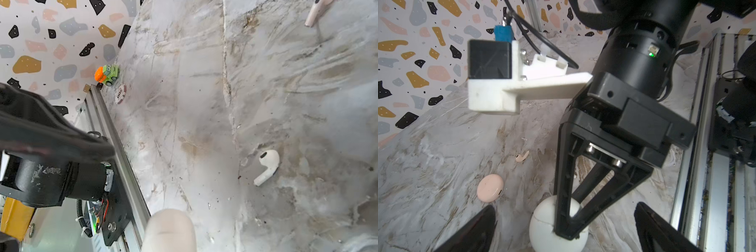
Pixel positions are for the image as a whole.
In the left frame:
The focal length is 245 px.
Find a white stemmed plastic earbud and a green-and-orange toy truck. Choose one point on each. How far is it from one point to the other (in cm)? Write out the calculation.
White stemmed plastic earbud: pixel (269, 162), depth ≈ 20.7 cm
Green-and-orange toy truck: pixel (107, 76), depth ≈ 52.6 cm
Offset across the image ≈ 26.5 cm
Depth offset = 52.6 - 20.7 = 31.9 cm
Distance = sqrt(offset across the image^2 + depth offset^2) = sqrt(26.5^2 + 31.9^2) = 41.5 cm
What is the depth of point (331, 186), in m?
0.17
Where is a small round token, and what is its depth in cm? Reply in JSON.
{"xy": [121, 94], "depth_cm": 48.9}
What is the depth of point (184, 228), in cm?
8.8
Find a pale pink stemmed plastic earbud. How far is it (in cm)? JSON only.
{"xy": [321, 3], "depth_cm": 20.3}
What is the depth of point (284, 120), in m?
0.21
